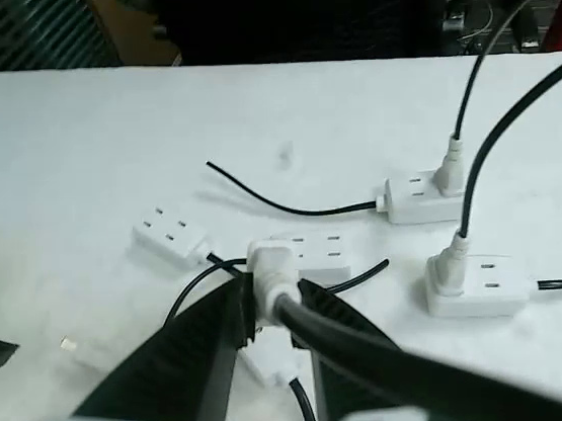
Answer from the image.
**If I'm looking through this camera, how far away is pixel <370, 266>? A rough figure will do.**
11 in.

**Checking: how far is pixel <76, 360> from my camera right now? A rough figure will do.**
11 in.

**Please estimate how far the white outlet at <318, 251> lies from the small outlet at <169, 232>. A rough figure will do.**
4 in.

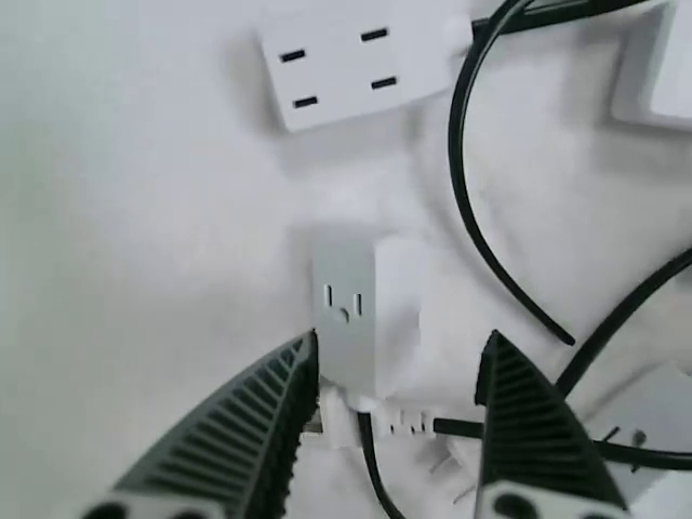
**If I'm looking through this camera, how far away is pixel <625, 202>? A rough figure will do.**
5 in.

**Checking: how far is the wider white outlet at <353, 60> from my camera right now? A rough figure will do.**
5 in.

**Please estimate how far the small white outlet block at <343, 315> lies from the wider white outlet at <353, 60>. A rough figure will do.**
3 in.

